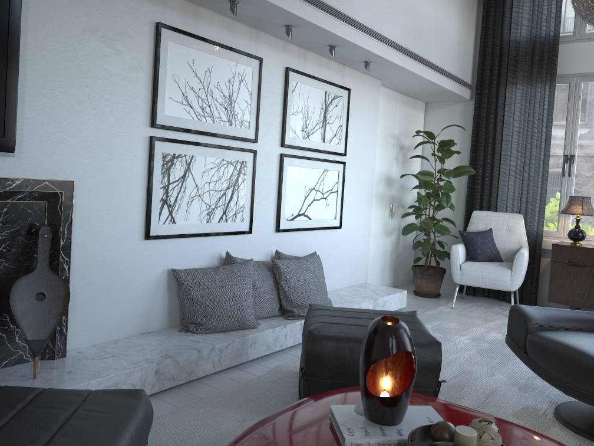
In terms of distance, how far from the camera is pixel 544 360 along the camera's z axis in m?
2.30

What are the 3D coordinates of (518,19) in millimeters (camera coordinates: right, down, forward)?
(2033, -1860, 4724)

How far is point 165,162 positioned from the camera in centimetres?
268

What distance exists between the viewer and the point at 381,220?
4875mm

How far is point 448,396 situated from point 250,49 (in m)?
2.20

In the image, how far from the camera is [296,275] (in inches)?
127

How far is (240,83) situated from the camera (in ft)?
10.0

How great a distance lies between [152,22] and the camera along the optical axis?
255cm

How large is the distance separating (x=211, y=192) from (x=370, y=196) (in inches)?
73.2

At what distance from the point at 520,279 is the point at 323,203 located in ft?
5.66

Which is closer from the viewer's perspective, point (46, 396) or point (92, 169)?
point (46, 396)

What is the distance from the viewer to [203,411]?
7.21 ft

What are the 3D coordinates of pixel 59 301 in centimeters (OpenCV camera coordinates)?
(-96, 32, 212)

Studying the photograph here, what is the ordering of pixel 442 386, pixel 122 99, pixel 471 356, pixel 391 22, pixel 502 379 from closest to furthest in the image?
1. pixel 122 99
2. pixel 442 386
3. pixel 502 379
4. pixel 471 356
5. pixel 391 22

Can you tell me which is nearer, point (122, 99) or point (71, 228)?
point (71, 228)

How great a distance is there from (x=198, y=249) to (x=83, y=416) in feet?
5.54

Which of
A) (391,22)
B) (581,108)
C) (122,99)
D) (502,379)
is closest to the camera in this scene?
(122,99)

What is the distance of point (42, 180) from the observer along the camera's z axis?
2.12 metres

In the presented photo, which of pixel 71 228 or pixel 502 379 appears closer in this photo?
pixel 71 228

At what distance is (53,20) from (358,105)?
8.26 ft

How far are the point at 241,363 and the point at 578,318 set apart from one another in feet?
5.50

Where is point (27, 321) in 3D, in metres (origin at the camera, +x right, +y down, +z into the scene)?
(-1.05, 0.38, 2.05)

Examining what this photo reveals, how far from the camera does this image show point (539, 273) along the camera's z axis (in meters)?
4.69
